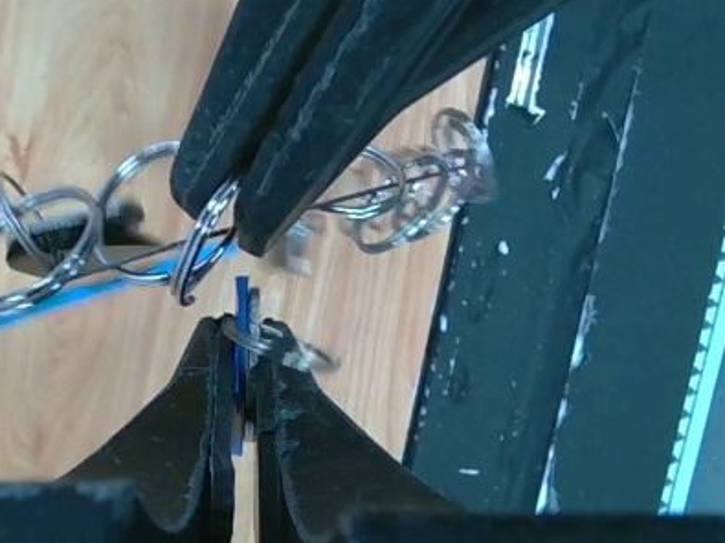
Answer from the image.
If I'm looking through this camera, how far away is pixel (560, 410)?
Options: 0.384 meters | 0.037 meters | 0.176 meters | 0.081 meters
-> 0.384 meters
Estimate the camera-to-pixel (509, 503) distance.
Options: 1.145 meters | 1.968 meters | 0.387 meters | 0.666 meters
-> 0.387 meters
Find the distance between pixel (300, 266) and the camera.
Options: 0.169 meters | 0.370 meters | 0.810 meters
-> 0.370 meters
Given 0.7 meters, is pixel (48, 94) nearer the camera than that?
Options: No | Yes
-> Yes
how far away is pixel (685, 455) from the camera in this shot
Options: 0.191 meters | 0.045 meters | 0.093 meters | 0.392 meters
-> 0.392 meters
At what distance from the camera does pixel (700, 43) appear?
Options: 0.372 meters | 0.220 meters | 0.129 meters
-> 0.372 meters
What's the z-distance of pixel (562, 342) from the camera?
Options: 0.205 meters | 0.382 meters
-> 0.382 meters
